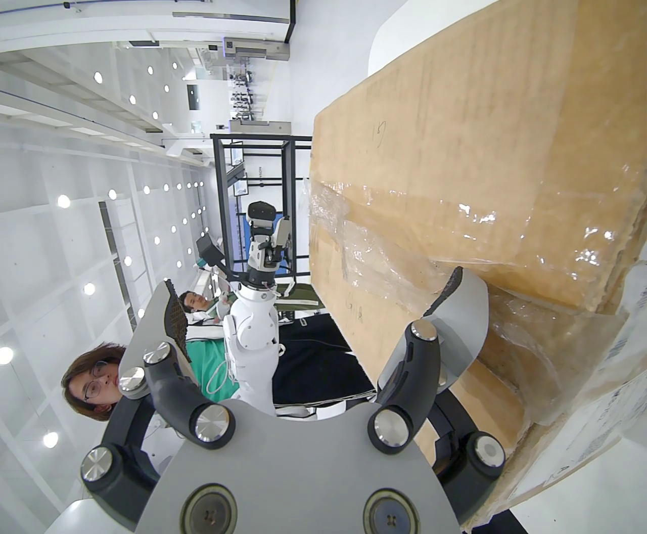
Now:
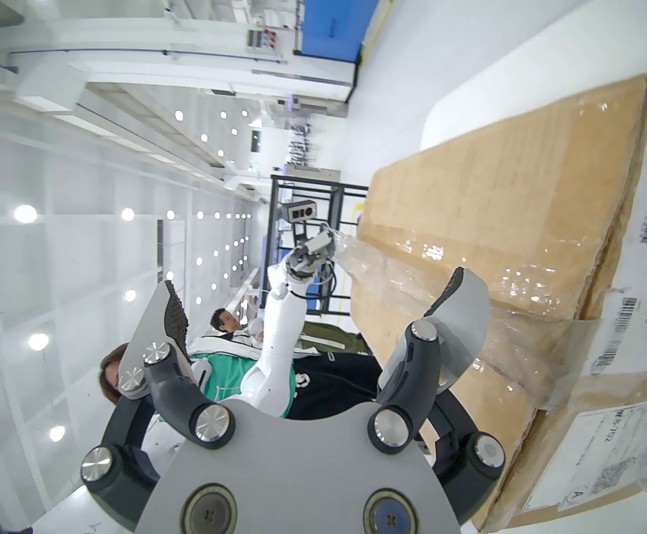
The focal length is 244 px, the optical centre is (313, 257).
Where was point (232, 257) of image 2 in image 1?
[192, 230]
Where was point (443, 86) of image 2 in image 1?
[390, 15]
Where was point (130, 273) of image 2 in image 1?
[82, 266]
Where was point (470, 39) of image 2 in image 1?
out of view
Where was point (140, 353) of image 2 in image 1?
on the gripper
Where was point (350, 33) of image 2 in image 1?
out of view
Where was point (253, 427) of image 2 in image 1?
on the gripper
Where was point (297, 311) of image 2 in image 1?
moved
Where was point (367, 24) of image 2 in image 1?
out of view
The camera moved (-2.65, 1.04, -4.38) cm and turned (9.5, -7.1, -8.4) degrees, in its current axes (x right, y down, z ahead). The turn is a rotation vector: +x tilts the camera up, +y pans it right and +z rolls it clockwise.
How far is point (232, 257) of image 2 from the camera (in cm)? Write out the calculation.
Match in image 1: (192, 230)
Lens distortion: small
Corrected for the turn = (192, 230) rotated by (-9.5, 7.1, 8.4) degrees = (231, 257)
Disparity in x = 231 - 232 = -1 px, too small to triangulate
Depth ≈ 646.3 cm
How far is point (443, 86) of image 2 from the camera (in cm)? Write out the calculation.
Match in image 1: (390, 15)
Lens distortion: too large to triangulate
Depth ≈ 158.1 cm
